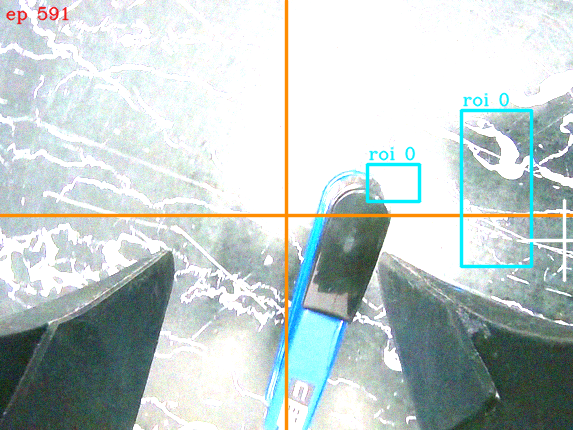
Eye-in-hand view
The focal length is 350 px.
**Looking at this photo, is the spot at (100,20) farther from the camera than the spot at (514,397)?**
Yep.

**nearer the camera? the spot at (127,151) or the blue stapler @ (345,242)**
blue stapler @ (345,242)

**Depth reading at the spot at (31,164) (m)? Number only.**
0.232

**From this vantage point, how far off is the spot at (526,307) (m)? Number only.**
0.201

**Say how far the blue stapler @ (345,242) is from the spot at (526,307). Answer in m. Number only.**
0.133

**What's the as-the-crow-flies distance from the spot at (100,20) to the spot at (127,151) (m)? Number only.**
0.084

